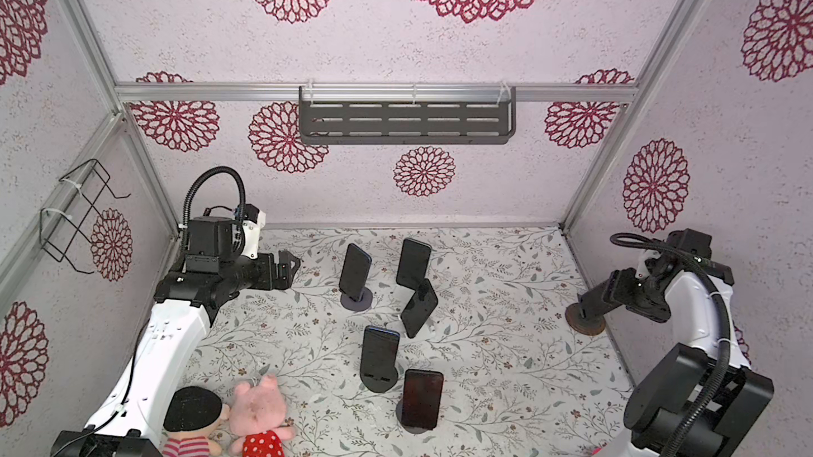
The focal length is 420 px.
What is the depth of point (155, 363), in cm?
47.2
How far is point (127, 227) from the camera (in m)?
1.04
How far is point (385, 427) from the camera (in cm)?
86.8
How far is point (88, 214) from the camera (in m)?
0.82
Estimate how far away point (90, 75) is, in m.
0.89
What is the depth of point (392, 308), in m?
1.06
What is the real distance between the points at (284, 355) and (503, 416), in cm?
50.1
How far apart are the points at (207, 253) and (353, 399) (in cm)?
48.2
